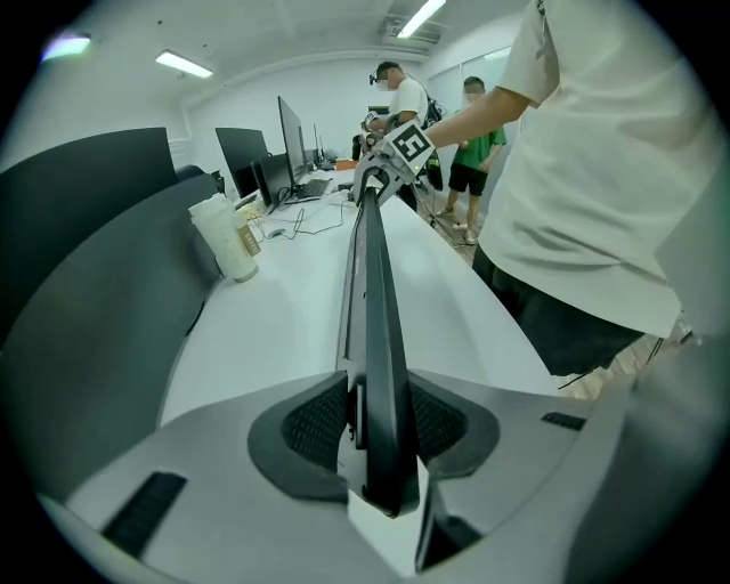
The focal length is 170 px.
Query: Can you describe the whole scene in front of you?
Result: You are looking along a long white desk with monitors, a keyboard, cables and a pale cup-like container on it, and a long dark object is between your gripper's jaws. Someone in a white top stands close by on the right, and other people are further back, including one in a green shirt. The room has pale walls and bright ceiling lights.
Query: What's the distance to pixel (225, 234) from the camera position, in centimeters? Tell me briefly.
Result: Measured from the camera, pixel (225, 234) is 27.9cm away.
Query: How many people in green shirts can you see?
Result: You can see one person in a green shirt.
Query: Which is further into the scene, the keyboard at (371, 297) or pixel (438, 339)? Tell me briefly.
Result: Between the keyboard at (371, 297) and pixel (438, 339), the one lying at greater depth is pixel (438, 339).
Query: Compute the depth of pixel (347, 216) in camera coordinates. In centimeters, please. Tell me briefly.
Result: In camera coordinates, pixel (347, 216) has a depth of 57.0cm.
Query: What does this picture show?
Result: A gripper holds one end of a long, thin dark object over a white desk in an office-like room, while a similar device with a square black-and-white marker is at the far end.
